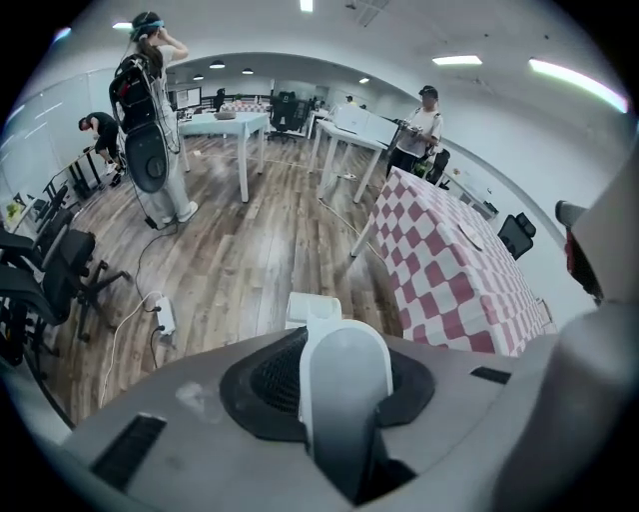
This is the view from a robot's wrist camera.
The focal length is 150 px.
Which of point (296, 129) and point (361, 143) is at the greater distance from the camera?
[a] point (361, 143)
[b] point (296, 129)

[b] point (296, 129)

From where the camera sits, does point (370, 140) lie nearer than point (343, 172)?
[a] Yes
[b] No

[a] Yes

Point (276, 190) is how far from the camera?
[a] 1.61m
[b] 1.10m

[a] 1.61m

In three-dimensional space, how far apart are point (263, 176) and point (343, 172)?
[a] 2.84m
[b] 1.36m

[b] 1.36m

